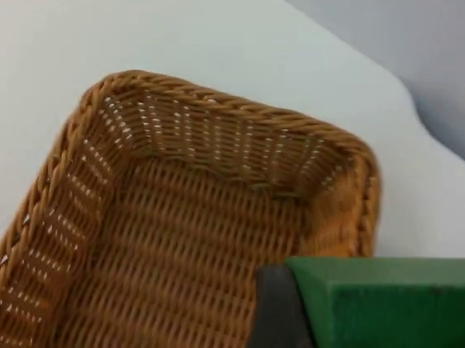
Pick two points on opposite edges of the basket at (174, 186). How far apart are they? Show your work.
Real size ≈ 20.5 cm
Edge pixels: (18, 209), (378, 208)
Size in pixels = √((378 - 18)² + (209 - 208)²) = 360 px
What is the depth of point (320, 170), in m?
0.33
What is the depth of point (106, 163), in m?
0.34
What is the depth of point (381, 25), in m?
0.39
